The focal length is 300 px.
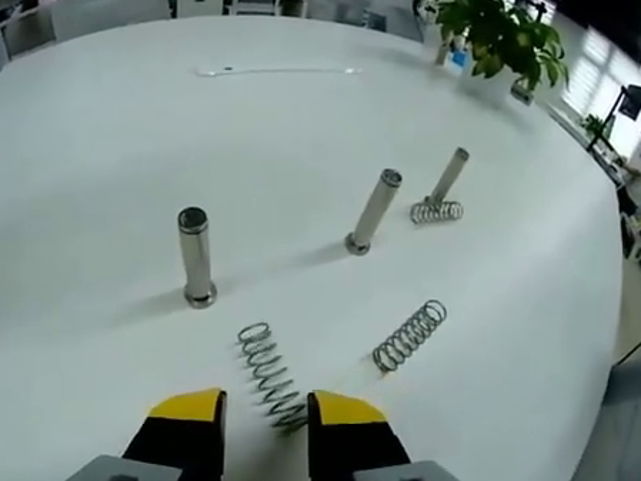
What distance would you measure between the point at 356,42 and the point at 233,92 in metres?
0.59

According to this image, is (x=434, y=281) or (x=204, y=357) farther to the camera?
(x=434, y=281)

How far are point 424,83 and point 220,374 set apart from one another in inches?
25.37

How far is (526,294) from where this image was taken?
0.21 m

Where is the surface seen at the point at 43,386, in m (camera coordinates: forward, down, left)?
(0.086, 0.070, 0.130)

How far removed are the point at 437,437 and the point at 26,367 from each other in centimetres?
21.7

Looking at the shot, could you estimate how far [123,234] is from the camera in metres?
0.15

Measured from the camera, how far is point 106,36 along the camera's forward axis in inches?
19.56

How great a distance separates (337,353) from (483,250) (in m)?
0.16

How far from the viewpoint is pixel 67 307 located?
11.6 centimetres

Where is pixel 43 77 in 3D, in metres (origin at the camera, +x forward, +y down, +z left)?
(0.303, -0.307, 0.469)

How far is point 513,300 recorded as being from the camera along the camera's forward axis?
20.3 centimetres

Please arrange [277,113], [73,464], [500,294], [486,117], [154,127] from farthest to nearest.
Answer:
[486,117] > [277,113] > [154,127] > [500,294] > [73,464]

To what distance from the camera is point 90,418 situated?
0.09 metres

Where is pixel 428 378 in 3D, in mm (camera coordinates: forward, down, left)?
(146, 74, -62)

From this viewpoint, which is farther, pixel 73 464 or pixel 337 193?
pixel 337 193

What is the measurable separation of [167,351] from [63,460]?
80 mm

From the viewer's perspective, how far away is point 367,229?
177 millimetres

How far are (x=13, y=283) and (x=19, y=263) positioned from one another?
16 mm

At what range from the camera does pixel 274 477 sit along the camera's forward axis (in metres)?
0.10

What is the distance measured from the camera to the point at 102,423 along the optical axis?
0.290 feet

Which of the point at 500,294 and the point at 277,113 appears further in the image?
the point at 277,113

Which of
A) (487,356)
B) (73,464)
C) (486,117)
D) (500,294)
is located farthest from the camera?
(486,117)
